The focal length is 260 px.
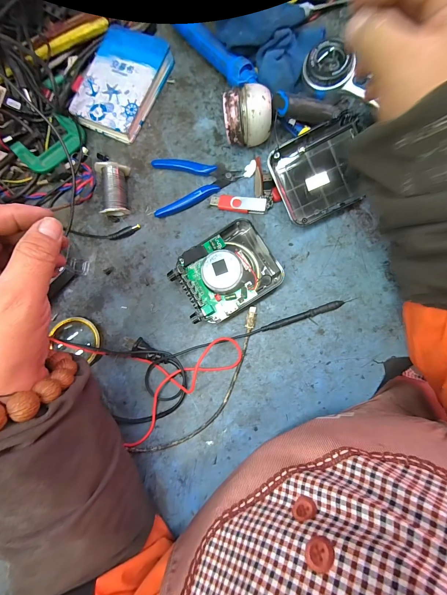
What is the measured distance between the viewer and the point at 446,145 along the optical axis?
0.587ft

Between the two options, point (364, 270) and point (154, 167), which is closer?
point (364, 270)

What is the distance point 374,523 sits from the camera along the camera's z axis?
151 millimetres

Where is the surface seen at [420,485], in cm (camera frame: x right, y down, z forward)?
(12.3, 11.8, 16.4)

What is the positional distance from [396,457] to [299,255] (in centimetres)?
22.1

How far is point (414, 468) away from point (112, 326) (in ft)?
1.11

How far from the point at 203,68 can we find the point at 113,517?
1.819 ft

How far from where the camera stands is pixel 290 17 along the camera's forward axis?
327 millimetres

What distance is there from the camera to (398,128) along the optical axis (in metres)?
0.19

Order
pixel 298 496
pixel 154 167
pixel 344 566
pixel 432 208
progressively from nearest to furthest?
pixel 344 566
pixel 298 496
pixel 432 208
pixel 154 167

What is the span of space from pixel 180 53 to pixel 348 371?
1.640 ft

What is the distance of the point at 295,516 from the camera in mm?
175

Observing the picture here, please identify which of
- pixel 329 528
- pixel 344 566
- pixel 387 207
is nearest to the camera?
pixel 344 566

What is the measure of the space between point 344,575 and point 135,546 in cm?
21.1

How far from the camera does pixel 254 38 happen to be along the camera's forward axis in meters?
0.33

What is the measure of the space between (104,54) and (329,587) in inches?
23.38

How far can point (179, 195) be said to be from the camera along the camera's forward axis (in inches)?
14.20

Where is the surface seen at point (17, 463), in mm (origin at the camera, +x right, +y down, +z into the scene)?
(-137, 110, 173)

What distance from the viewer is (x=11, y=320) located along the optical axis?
16.4 centimetres

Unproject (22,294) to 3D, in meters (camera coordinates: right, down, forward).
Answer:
(-0.128, -0.002, 0.167)

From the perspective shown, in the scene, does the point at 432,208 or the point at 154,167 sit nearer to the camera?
the point at 432,208

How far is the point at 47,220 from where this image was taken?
18.9 centimetres

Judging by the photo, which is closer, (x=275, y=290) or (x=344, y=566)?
(x=344, y=566)
